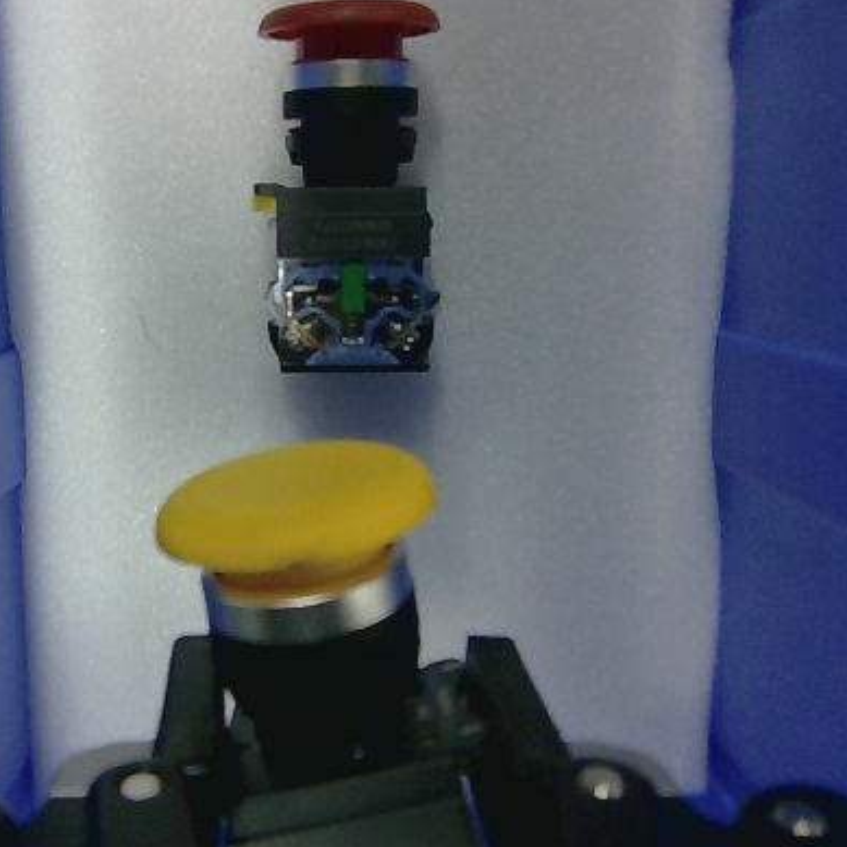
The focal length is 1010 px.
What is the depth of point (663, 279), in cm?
23.9
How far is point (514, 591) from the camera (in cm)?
24.9
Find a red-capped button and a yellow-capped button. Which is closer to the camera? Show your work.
Red-capped button: at (340, 29), depth ≈ 20.7 cm
Yellow-capped button: at (325, 504), depth ≈ 14.3 cm
Comparison: 14.3 < 20.7
Answer: yellow-capped button
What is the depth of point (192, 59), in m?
0.239
